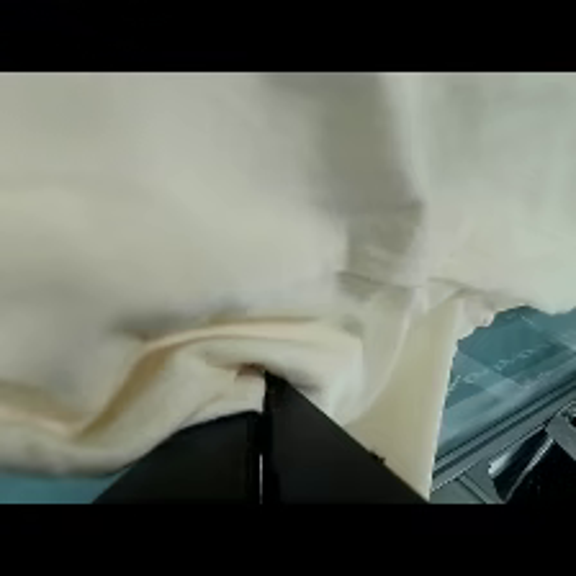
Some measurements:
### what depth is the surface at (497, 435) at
About 42.2 centimeters.

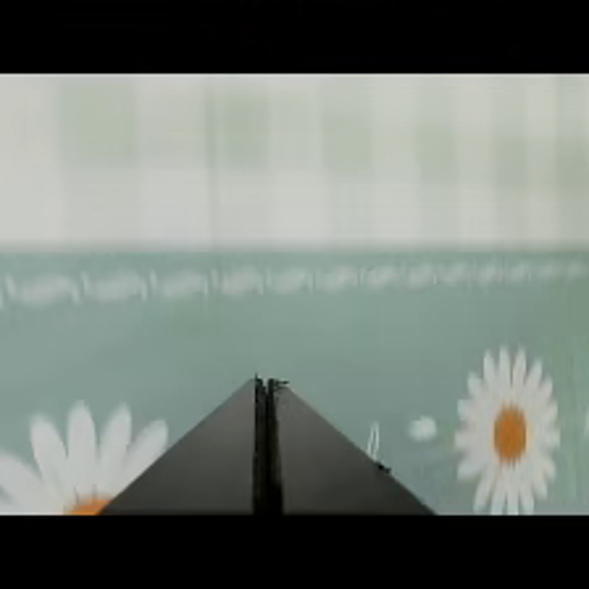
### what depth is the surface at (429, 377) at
About 42.2 centimeters.

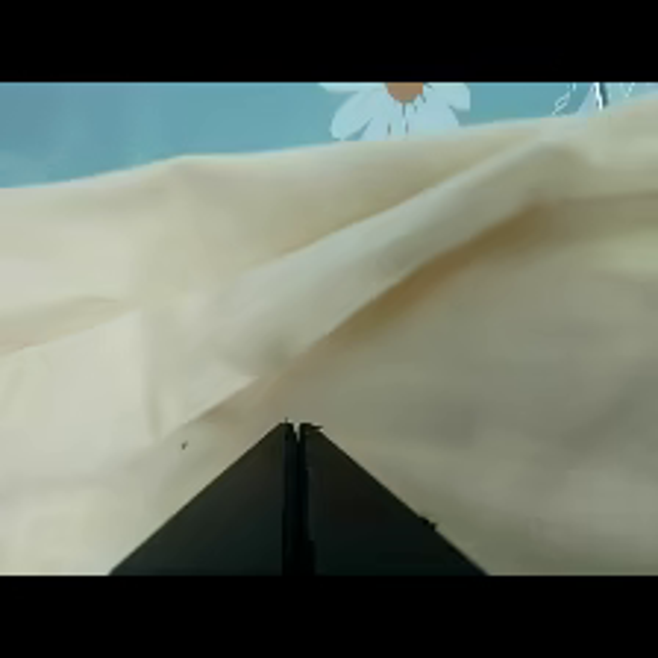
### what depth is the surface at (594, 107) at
About 47.6 centimeters.

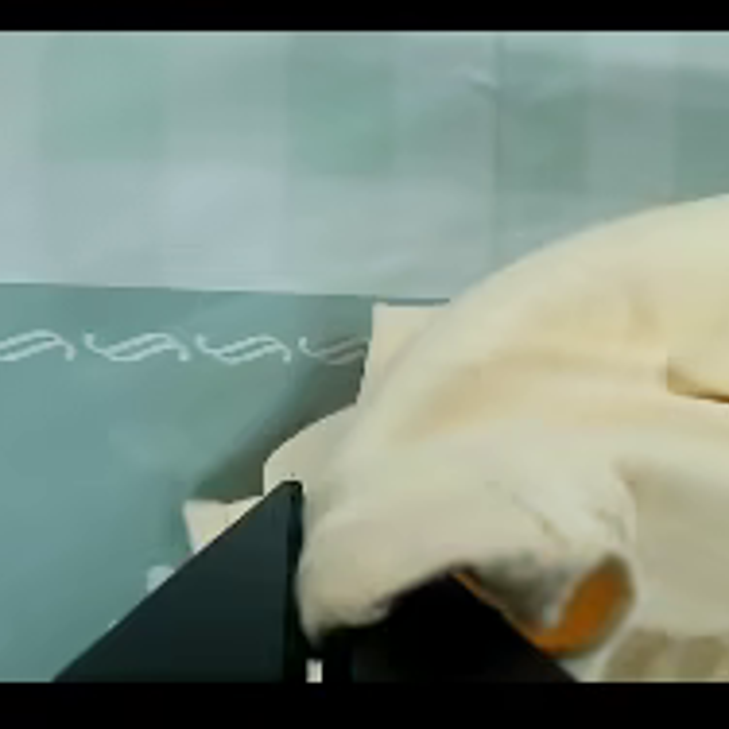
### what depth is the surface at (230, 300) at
About 30.3 centimeters.

